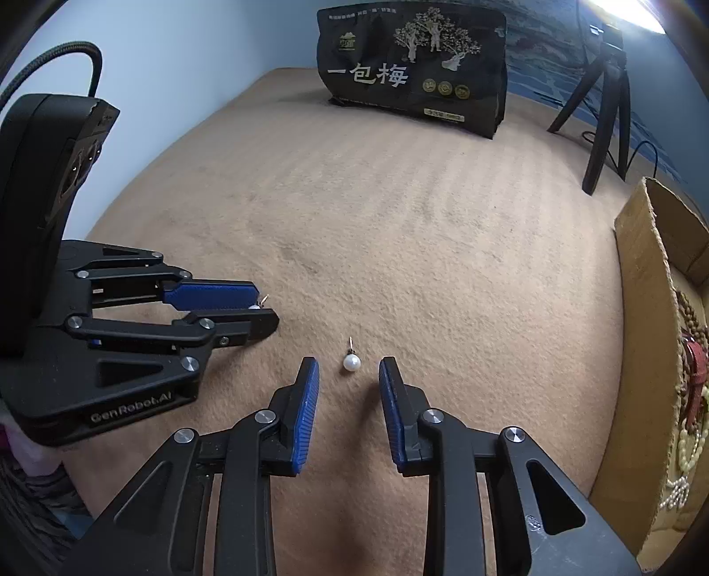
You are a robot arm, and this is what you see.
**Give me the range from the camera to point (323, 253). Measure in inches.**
7.0 in

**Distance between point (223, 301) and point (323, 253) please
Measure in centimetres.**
7.1 cm

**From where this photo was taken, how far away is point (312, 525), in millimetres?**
98 mm

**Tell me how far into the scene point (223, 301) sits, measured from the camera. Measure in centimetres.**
14.9 cm

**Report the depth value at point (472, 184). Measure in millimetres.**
193 mm

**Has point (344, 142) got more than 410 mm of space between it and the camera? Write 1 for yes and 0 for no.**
0

